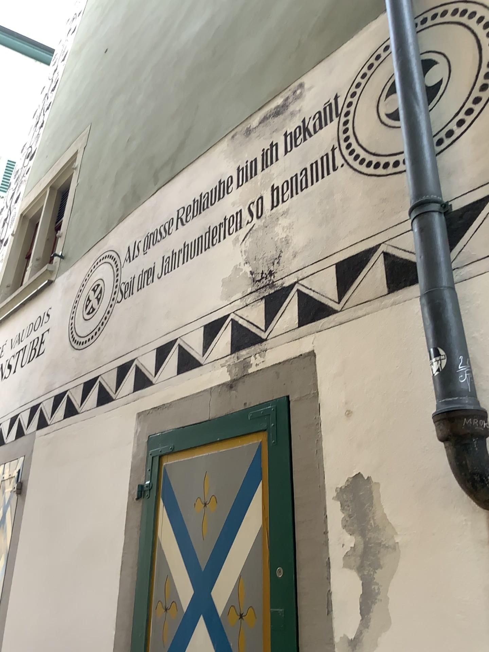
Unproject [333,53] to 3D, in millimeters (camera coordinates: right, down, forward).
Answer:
(414, -1221, 2496)

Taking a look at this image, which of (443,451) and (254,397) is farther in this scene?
(254,397)

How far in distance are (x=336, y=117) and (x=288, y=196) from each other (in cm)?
39

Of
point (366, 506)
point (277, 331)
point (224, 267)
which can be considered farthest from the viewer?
point (224, 267)

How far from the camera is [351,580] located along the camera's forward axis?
164cm

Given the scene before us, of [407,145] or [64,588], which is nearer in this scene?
[407,145]

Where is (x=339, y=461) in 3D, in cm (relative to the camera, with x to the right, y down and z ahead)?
(31, 47, 179)

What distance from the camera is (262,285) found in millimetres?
2373

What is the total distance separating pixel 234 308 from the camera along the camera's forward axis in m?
2.48

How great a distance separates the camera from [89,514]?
289cm

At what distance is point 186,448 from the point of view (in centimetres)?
246

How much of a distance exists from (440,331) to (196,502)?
1.31m

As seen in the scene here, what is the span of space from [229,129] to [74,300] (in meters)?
1.80

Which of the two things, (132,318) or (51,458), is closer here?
(132,318)

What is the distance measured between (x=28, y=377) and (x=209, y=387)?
2524 mm

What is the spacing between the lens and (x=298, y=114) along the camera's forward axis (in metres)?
2.56

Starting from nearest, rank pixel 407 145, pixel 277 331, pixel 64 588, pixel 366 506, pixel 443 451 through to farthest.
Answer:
1. pixel 443 451
2. pixel 366 506
3. pixel 407 145
4. pixel 277 331
5. pixel 64 588

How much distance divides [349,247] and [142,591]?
1.75 meters

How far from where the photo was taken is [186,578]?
7.19ft

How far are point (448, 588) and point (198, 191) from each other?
2284mm

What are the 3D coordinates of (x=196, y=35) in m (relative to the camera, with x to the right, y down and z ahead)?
(-0.34, -2.04, 3.92)

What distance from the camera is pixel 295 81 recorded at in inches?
105

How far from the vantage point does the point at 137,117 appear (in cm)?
438
